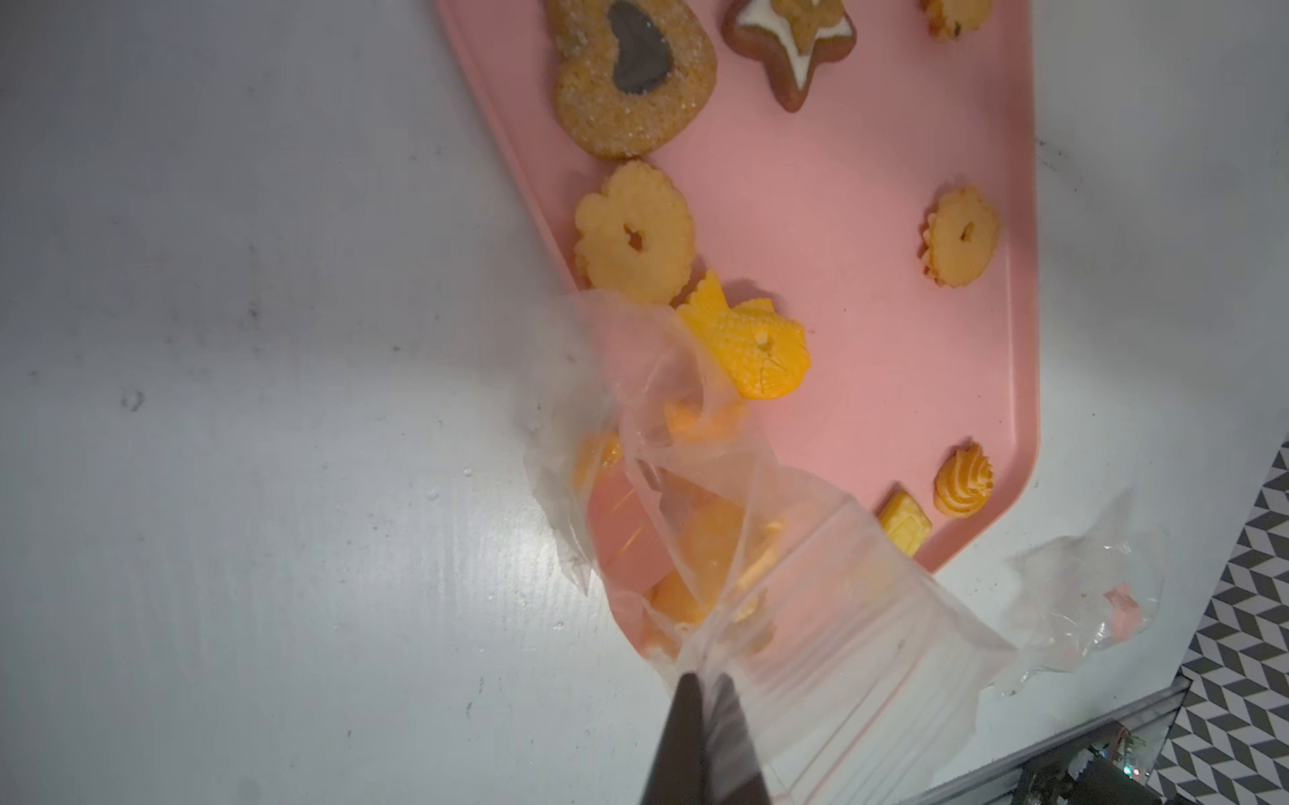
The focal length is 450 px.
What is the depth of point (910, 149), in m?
0.20
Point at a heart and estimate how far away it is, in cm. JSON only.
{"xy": [628, 76], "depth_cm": 13.8}
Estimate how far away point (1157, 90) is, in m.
0.26
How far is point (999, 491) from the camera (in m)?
0.28
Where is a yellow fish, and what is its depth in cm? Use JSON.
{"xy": [760, 355], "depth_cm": 16.7}
